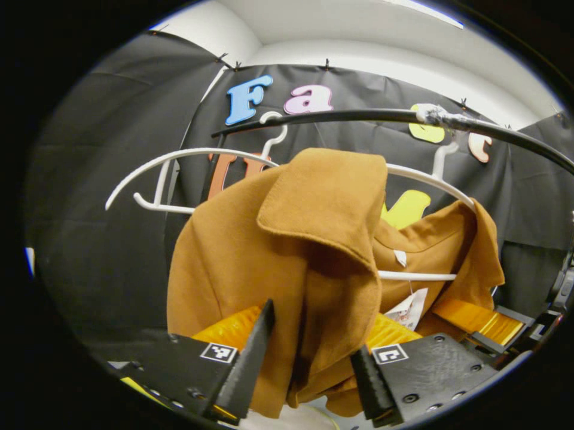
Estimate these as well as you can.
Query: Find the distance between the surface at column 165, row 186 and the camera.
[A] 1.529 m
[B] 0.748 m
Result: B
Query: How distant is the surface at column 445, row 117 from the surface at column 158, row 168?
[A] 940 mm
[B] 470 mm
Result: A
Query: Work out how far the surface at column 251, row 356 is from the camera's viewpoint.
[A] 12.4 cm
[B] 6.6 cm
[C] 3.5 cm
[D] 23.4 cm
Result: B
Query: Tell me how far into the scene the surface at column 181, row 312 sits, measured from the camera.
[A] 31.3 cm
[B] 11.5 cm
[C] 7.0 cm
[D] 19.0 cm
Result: B
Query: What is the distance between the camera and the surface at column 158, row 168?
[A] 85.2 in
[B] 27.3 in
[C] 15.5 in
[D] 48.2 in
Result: B
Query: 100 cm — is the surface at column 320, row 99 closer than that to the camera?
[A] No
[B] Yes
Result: B
